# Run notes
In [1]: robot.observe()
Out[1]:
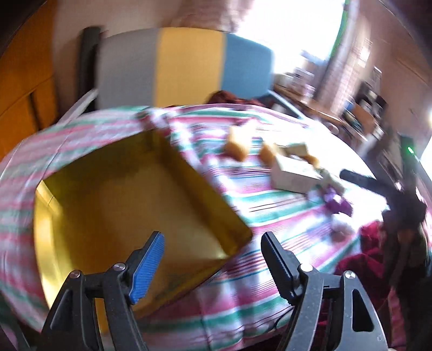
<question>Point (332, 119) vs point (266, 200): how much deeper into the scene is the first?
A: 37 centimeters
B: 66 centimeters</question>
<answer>B</answer>
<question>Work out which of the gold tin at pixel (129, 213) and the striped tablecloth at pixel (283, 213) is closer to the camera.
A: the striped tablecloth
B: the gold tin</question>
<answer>B</answer>
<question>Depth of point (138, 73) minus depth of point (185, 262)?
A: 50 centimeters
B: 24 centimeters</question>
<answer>A</answer>
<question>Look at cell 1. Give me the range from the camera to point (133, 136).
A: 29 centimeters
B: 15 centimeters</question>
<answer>A</answer>
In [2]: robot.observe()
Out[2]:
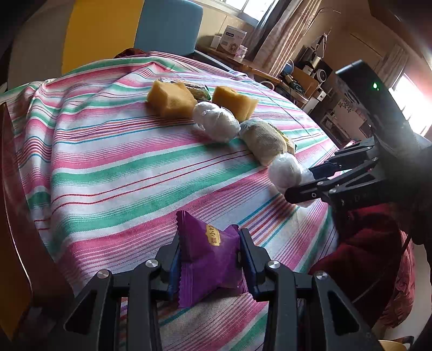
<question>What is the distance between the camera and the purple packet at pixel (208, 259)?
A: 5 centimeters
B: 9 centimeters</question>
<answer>B</answer>
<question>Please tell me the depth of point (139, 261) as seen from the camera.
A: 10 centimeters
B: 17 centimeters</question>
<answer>A</answer>
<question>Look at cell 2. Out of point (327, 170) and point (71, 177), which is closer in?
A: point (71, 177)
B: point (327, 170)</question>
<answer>A</answer>
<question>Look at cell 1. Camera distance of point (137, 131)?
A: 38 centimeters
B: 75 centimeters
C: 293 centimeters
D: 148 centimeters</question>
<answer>A</answer>
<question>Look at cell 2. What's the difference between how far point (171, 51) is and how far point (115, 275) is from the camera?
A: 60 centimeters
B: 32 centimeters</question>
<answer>A</answer>
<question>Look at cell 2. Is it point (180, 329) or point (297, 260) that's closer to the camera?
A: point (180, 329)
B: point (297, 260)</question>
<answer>A</answer>
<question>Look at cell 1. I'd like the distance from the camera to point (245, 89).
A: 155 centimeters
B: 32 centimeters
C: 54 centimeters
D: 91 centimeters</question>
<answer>D</answer>
